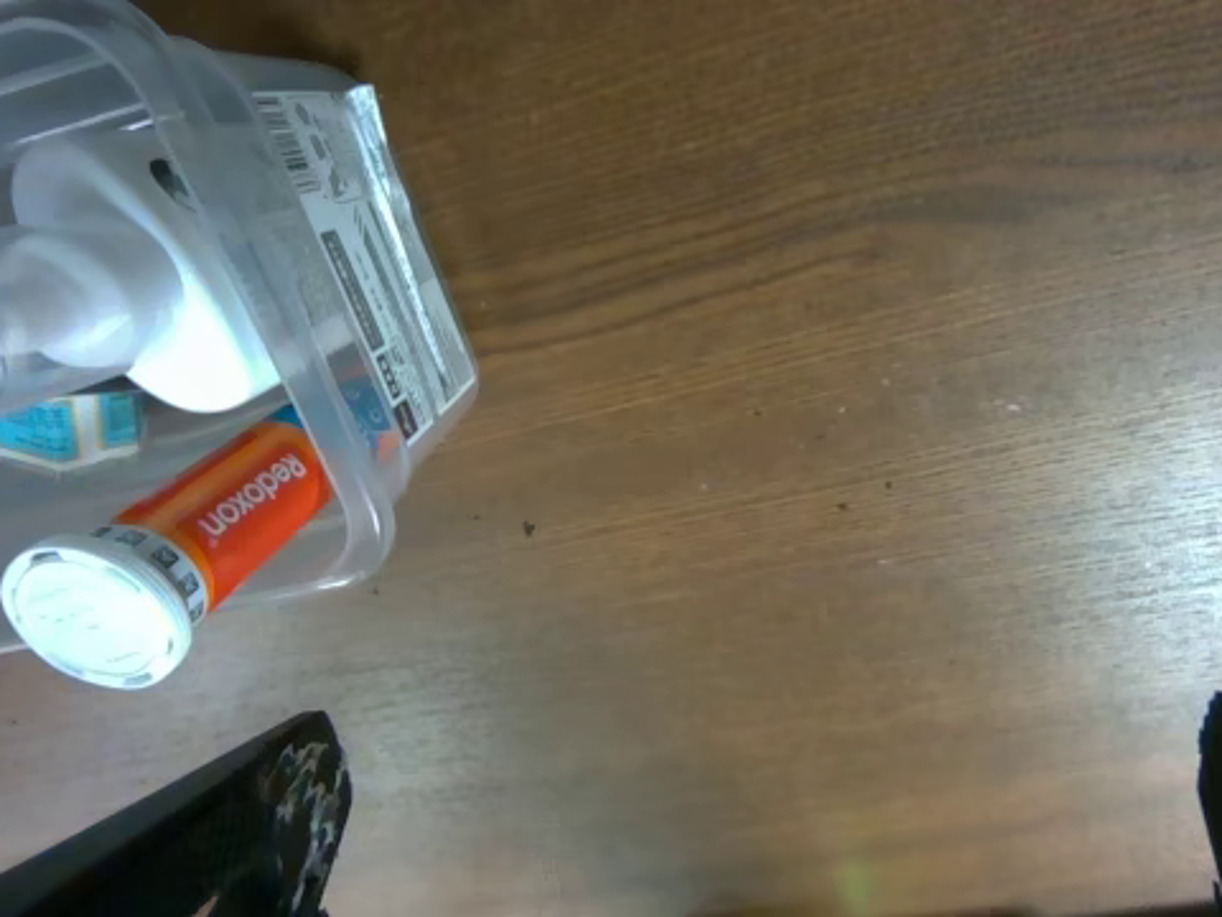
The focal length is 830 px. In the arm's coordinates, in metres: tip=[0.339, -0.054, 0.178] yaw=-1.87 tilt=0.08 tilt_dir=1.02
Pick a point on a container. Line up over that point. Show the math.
Container: pixel (59, 72)
Spot straight below the gripper: (788, 333)
Error right in the image ≈ -0.147 m
Error up in the image ≈ 0.074 m
Image right, in the arm's axes = (cos(yaw), sin(yaw)) = (cos(-1.87), sin(-1.87)) = (-0.295, -0.956)
Image up, in the arm's axes = (-sin(yaw), cos(yaw)) = (0.956, -0.295)
Move = error right × image right + error up × image up = -0.147 × (-0.295, -0.956) + 0.074 × (0.956, -0.295) = (0.114, 0.119) m
New position = tip + move = (0.339, -0.054) + (0.114, 0.119) = (0.453, 0.065) m
Length of the move = √(0.114² + 0.119²) = 0.165 m
Lined up to begin with (within 0.02 m)? 0.165 ≥ 0.02, so no
